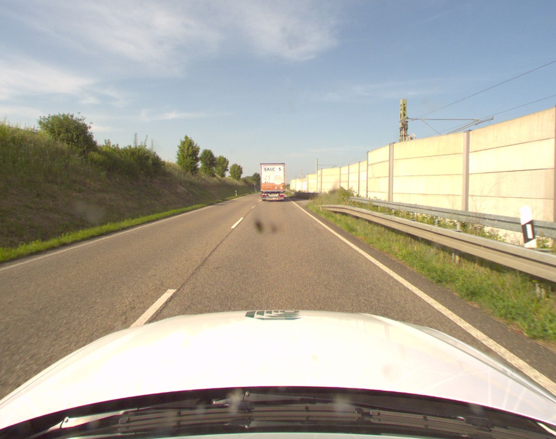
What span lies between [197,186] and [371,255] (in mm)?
40862

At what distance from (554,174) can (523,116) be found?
2523 mm

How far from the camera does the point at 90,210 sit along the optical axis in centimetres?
1588

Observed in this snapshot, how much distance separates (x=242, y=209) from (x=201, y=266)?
16141 mm

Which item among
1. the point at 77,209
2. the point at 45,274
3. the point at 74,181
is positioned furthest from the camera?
the point at 74,181

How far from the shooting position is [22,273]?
5.96 metres

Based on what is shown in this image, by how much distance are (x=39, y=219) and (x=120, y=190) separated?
9736mm

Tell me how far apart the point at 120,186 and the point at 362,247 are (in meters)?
19.6

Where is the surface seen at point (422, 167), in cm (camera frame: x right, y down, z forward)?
(792, -288, 1824)

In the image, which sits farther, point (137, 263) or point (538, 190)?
point (538, 190)

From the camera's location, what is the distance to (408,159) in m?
18.5

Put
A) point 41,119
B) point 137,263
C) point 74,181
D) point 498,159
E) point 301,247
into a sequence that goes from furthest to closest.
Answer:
point 41,119, point 74,181, point 498,159, point 301,247, point 137,263

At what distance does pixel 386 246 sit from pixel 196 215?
12.4 metres

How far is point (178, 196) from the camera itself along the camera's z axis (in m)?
31.4

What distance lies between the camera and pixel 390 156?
20.4m

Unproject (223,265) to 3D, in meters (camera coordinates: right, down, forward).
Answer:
(-1.08, 0.88, 6.59)

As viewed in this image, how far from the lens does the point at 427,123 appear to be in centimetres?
2266

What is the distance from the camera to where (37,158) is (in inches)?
665

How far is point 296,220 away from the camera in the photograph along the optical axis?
1516 centimetres

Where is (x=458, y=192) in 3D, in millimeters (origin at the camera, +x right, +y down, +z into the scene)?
(8763, -1357, 16350)

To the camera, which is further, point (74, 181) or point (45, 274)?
point (74, 181)

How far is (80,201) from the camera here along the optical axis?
16144 mm

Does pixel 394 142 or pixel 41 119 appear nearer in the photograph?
pixel 394 142
